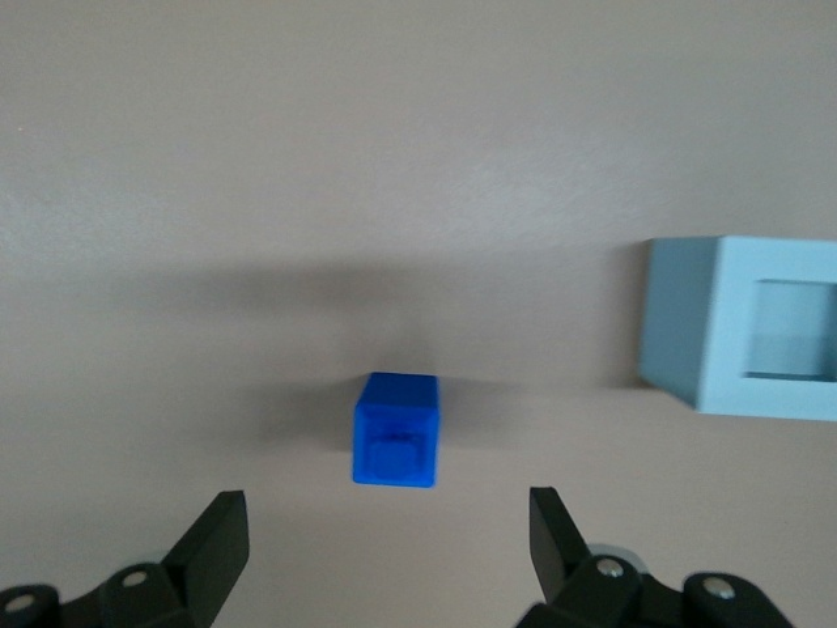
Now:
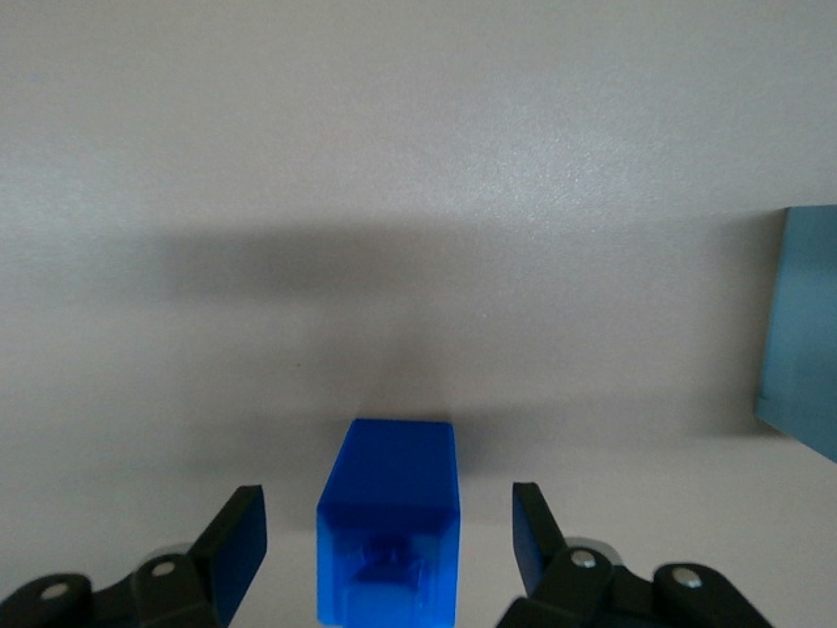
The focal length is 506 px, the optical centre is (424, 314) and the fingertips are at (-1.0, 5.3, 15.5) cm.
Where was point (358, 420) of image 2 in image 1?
[375, 373]
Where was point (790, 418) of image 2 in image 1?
[660, 376]
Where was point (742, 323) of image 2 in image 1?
[627, 313]
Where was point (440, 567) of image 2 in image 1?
[429, 437]
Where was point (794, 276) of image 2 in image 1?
[659, 284]
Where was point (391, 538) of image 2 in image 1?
[397, 433]
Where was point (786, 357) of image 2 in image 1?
[656, 337]
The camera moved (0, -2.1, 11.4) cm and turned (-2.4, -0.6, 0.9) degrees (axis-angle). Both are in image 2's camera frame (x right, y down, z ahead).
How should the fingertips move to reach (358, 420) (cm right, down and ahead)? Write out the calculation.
Match in image 1: (375, 373)
Lens distortion: small
With the camera's turn undone = (375, 373) rotated by (2.4, 0.6, -0.9) degrees = (381, 352)
Shift in y = 352 - 420 = -68 px
Pixels from centre = 352 - 314 = 38 px
Depth = (focal length · move down - pixels from centre · move ahead) / shift = (506 · (-2.1) - 38 · 11.4) / (-68) = (-1062.6 - 433.2) / (-68) = -1495.8 / (-68) = 22.0 cm
Right of the camera = (x - centre x) · depth / focal length = (358 - 424) · 22.0 / 506 = -2.9 cm
Down from the camera = (y - centre y) · depth / focal length = (420 - 314) · 22.0 / 506 = 4.6 cm
Offset = (right, down, depth) - fingertips = (-2.9, 4.6, 22.0) - (-1.0, 5.3, 15.5) = (-1.9, -0.7, 6.5) cm
If I closed now, would that point be between the fingertips? no
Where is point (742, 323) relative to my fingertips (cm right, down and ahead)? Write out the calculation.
Match in image 1: (627, 313)
Lens distortion: small
With the camera's turn undone = (627, 313) rotated by (2.4, 0.6, -0.9) degrees = (633, 288)
Shift in x = 633 - 742 = -109 px
Pixels from centre = 633 - 424 = 209 px
Depth = (focal length · move right - pixels from centre · move ahead) / shift = (506 · 0 - 209 · 11.4) / (-109) = (0 - 2382.6) / (-109) = -2382.6 / (-109) = 21.9 cm
Right of the camera ≈ 14.0 cm
Down from the camera ≈ 0.4 cm
Offset = (right, down, depth) - fingertips = (14.0, 0.4, 21.9) - (-1.0, 5.3, 15.5) = (15.0, -4.9, 6.4) cm
If I closed now, would that point be between the fingertips? no
